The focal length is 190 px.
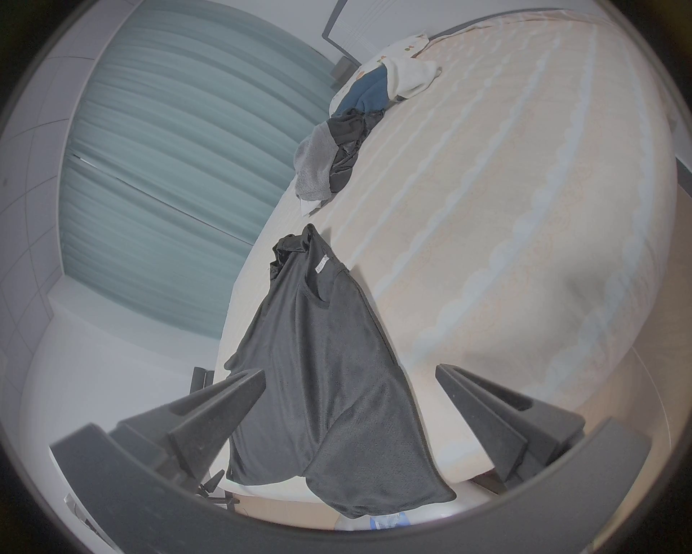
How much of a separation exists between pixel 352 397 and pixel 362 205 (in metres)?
0.262

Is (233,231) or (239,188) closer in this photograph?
(239,188)

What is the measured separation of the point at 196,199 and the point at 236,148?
1.797ft

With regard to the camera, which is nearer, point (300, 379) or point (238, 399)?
point (238, 399)

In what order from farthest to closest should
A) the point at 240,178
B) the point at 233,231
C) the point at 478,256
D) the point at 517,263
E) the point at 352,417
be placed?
the point at 233,231
the point at 240,178
the point at 352,417
the point at 478,256
the point at 517,263

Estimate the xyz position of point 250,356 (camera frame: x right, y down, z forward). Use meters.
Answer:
(-0.240, 0.201, 0.420)

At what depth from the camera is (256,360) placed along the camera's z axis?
38.2cm

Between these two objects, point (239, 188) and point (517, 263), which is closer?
point (517, 263)

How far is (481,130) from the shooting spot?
0.480ft

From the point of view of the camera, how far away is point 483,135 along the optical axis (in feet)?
0.468

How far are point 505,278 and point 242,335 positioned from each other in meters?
0.702

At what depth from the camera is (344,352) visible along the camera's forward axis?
19.1cm

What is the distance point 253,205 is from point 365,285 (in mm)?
1628

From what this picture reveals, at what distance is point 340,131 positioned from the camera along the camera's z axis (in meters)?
0.381

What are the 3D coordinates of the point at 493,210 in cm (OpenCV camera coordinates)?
(11.9, -5.3, 12.0)

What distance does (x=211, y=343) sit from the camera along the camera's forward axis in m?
2.186

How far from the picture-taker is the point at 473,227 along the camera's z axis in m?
0.132

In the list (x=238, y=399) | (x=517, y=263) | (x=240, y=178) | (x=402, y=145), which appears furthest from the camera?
(x=240, y=178)

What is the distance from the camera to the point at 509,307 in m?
0.094

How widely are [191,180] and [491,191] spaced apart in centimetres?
187.8

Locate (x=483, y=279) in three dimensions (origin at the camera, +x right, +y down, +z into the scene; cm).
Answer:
(9.8, 0.2, 11.3)

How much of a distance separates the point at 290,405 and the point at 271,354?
128 millimetres

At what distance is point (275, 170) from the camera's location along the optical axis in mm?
1355
